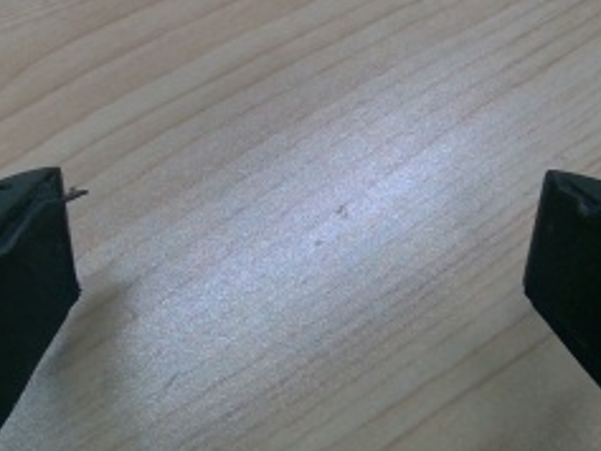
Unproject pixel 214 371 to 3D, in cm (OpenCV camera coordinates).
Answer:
(-1.7, 2.8, 10.7)

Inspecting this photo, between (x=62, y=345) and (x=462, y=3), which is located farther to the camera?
(x=462, y=3)

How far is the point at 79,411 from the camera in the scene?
0.330 ft

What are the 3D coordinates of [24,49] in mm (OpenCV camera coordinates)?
(-70, -45, 134)

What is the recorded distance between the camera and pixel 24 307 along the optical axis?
7.7 centimetres

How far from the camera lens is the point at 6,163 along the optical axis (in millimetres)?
120

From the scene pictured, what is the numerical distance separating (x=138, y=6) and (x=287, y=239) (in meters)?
0.08

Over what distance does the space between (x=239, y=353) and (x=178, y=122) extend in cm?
5.6

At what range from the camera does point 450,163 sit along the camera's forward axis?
0.436ft

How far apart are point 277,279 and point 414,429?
0.127 feet

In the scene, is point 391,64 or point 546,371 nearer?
point 546,371

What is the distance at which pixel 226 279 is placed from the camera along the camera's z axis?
114 mm

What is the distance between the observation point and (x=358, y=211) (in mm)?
125

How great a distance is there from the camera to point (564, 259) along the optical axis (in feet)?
0.30

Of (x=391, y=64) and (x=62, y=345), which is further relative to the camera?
(x=391, y=64)

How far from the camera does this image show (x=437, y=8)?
6.07 inches

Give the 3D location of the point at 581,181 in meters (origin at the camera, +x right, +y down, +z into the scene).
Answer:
(0.045, -0.007, 0.091)

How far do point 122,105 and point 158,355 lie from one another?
0.06m

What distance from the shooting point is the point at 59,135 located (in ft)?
0.41

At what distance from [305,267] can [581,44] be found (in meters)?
0.10
